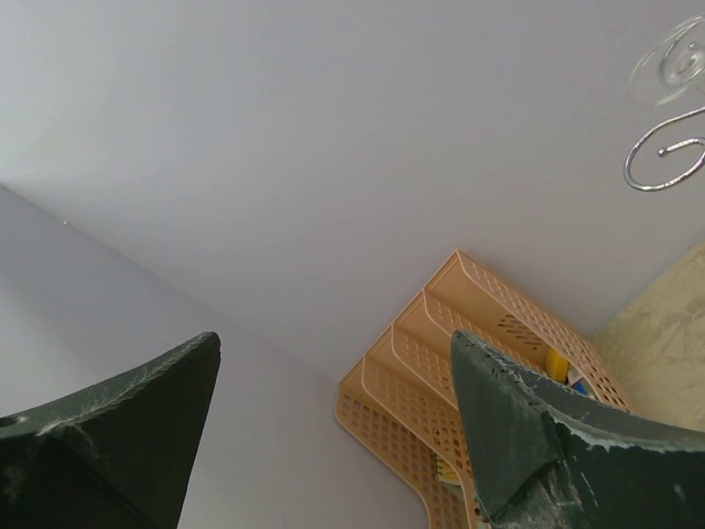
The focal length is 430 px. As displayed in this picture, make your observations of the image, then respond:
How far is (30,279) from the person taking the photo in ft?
1.823

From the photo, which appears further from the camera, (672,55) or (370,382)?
(370,382)

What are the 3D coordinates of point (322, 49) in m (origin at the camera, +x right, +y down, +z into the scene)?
(-0.045, -0.277, 0.539)

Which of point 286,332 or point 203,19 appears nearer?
point 203,19

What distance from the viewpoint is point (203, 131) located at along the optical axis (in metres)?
0.590

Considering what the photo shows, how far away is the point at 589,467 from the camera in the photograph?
6.2cm

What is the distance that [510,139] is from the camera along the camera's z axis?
22.77 inches

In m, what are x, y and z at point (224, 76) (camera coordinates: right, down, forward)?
(-0.175, -0.251, 0.558)

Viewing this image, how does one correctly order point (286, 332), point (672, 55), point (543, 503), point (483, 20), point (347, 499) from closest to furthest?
1. point (543, 503)
2. point (672, 55)
3. point (483, 20)
4. point (347, 499)
5. point (286, 332)

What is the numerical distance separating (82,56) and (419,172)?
0.473m

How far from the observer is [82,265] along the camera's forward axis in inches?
24.52

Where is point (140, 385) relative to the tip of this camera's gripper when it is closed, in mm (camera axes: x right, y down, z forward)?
(-40, 1, -53)

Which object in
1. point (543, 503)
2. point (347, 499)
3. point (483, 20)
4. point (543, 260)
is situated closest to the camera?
point (543, 503)

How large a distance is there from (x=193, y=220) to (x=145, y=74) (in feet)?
0.679

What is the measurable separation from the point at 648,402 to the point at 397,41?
55.9 cm

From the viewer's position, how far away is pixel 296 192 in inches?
24.53

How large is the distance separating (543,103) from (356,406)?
1.800 ft

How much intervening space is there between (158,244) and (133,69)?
9.87 inches

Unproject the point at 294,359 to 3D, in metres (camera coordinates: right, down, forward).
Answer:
(-0.111, 0.159, 0.748)

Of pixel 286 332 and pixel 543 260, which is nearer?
pixel 543 260

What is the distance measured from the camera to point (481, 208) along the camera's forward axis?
0.621 metres

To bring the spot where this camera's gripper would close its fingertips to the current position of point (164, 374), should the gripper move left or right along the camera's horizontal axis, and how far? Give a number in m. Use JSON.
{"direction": "left", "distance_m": 0.040}

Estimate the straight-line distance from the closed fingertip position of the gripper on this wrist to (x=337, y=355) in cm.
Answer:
61.1

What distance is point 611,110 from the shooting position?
554mm

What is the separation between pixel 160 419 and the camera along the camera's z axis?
4.03 inches

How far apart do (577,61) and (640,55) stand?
7.5cm

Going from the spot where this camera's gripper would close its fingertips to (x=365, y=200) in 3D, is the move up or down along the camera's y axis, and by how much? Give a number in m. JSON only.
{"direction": "up", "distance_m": 0.124}
